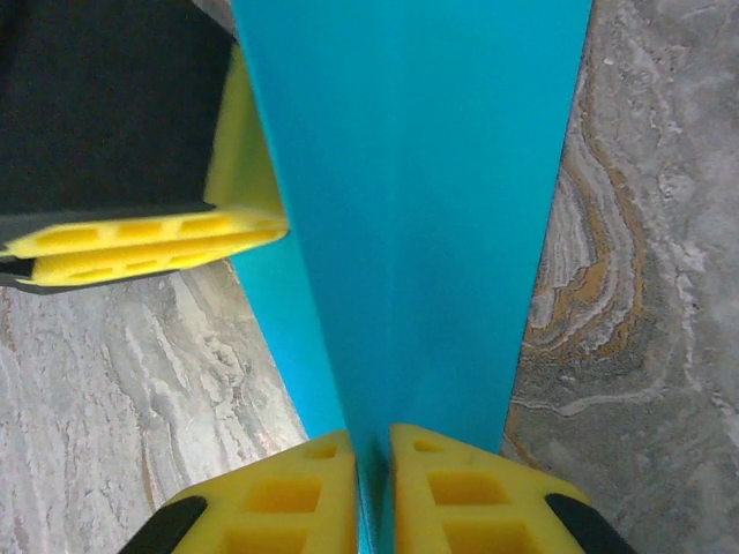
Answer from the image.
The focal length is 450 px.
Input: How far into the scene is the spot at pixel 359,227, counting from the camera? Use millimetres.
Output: 109 millimetres.
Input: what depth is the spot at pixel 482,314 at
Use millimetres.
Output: The depth is 101 millimetres.
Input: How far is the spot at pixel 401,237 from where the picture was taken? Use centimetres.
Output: 10.8 centimetres from the camera.
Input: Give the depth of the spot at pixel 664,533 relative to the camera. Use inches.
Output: Depth: 3.3 inches.
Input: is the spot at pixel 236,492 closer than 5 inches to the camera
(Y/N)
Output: Y
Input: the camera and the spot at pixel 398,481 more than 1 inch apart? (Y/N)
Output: Y
